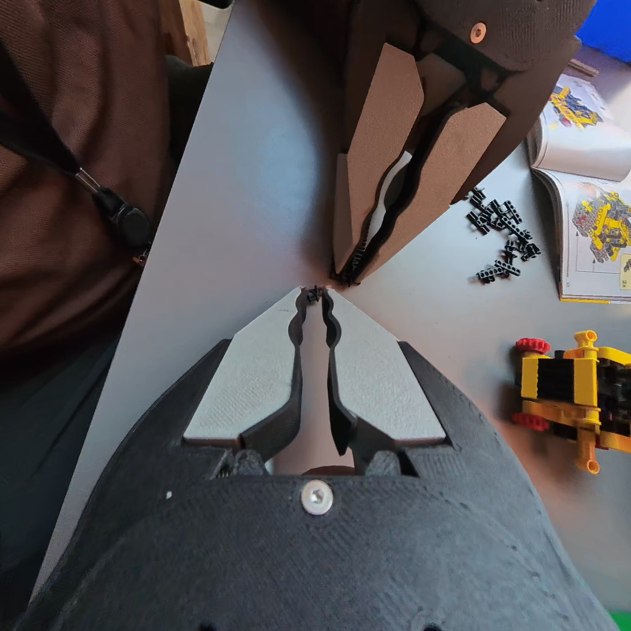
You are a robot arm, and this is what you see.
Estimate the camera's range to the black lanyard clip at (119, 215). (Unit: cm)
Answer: 19.8
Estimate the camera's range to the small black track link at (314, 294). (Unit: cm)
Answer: 16.2
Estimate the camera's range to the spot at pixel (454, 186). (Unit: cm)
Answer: 13.3
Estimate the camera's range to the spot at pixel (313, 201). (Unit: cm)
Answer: 18.0
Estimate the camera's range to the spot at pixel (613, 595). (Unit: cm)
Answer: 16.0
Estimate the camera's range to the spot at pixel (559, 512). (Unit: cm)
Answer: 16.5
